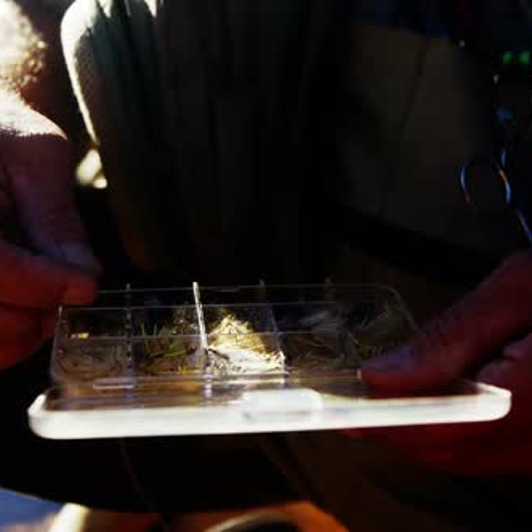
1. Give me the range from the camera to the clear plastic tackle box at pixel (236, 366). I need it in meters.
The depth of the clear plastic tackle box at pixel (236, 366) is 0.509 m.
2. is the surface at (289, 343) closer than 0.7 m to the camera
yes
